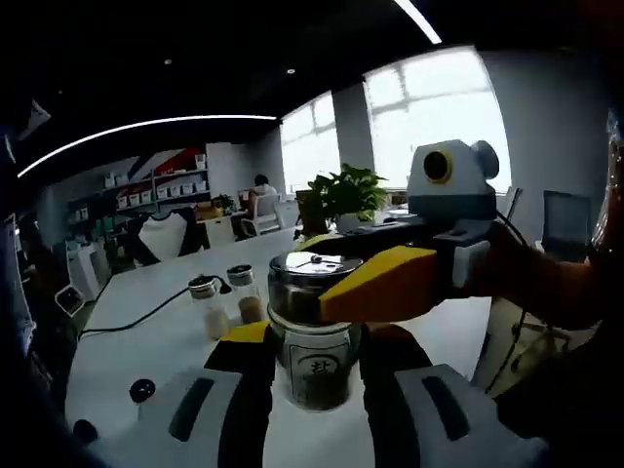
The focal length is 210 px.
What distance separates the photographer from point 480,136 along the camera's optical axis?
150.4cm

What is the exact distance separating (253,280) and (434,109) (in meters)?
2.57

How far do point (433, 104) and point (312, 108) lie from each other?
2228mm

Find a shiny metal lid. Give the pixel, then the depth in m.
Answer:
(311, 269), 0.084 m

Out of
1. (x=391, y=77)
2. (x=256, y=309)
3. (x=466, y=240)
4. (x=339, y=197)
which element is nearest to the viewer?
(x=466, y=240)

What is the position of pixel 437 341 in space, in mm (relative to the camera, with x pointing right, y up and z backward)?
(208, -191, -278)

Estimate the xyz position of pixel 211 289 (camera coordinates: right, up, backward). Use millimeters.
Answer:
(-197, -103, -330)

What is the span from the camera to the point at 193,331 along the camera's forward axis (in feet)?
1.18

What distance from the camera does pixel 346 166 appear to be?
949mm

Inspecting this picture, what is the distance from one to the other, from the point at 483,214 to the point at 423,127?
2.52 m

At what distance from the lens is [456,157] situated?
12.2cm

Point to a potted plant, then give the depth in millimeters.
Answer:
(347, 194), 945 millimeters

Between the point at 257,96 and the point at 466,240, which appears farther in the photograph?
the point at 257,96

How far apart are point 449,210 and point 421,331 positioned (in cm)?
28.6

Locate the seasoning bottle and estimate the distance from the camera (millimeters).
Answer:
(316, 376), 80 millimeters

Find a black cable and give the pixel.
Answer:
[145, 316]

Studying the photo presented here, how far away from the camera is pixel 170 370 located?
0.23m

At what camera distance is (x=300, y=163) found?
3.88 m

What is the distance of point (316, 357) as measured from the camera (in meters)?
0.08

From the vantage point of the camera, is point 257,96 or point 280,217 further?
point 257,96

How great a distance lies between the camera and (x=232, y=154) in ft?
15.85
